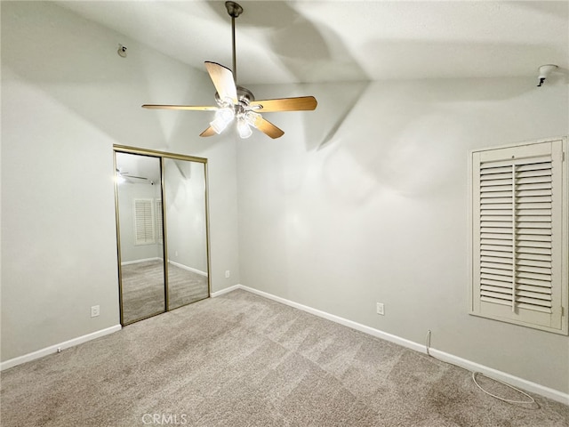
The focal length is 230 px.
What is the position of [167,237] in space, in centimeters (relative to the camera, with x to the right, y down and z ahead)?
(-166, 35, 320)

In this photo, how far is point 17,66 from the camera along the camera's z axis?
2084 millimetres

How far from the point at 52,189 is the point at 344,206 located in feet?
10.1

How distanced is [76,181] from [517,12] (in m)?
3.71

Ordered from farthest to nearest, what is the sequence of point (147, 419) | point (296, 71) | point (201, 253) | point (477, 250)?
point (201, 253) → point (296, 71) → point (477, 250) → point (147, 419)

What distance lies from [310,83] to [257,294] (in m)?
3.24

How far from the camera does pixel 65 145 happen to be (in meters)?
2.34

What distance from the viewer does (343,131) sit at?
8.78 feet

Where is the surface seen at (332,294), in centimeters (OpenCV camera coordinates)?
(61, 103, 290)

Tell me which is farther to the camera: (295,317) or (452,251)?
(295,317)

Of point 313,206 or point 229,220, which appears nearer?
point 313,206

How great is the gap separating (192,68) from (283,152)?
6.14 feet

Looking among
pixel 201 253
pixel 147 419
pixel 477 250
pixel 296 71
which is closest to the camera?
pixel 147 419

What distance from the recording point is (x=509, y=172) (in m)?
1.78

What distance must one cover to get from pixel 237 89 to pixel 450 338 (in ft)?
9.34

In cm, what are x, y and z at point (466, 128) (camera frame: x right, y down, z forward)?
(157, -73, 195)

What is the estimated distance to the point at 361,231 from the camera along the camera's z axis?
8.55ft

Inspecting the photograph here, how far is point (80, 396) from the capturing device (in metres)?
1.77

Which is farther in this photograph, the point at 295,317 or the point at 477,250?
the point at 295,317

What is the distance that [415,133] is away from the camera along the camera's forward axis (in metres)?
2.20

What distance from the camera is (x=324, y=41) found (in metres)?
1.90

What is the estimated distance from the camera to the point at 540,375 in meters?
1.73

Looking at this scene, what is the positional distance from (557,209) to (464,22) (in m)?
1.45
